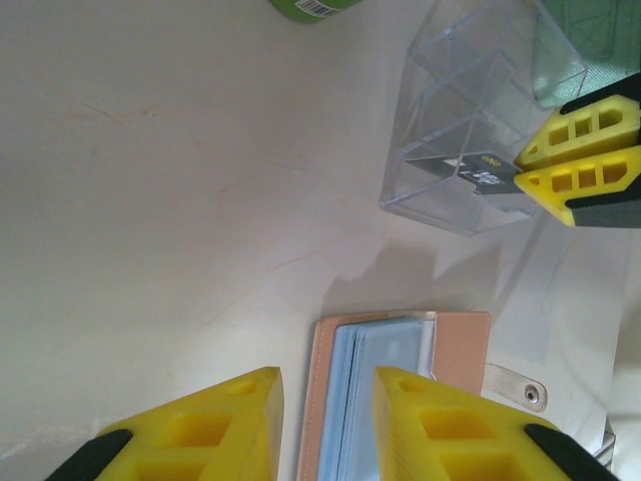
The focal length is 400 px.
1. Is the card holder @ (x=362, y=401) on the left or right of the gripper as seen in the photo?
Right
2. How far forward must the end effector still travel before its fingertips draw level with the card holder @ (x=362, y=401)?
3.5 in
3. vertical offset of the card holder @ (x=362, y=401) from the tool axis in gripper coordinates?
Down by 4.0 in
